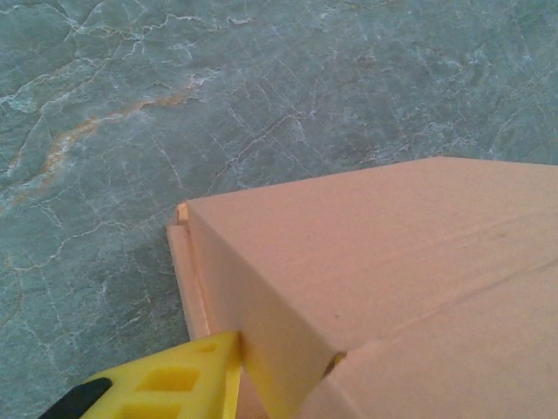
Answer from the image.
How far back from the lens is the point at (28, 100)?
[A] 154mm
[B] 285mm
A
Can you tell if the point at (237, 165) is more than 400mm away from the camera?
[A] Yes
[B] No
B
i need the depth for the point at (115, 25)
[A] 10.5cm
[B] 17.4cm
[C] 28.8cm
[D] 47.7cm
B
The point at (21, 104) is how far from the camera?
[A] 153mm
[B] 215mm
A
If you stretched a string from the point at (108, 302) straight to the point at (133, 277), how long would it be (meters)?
0.015m
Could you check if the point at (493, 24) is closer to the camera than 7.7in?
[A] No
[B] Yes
A
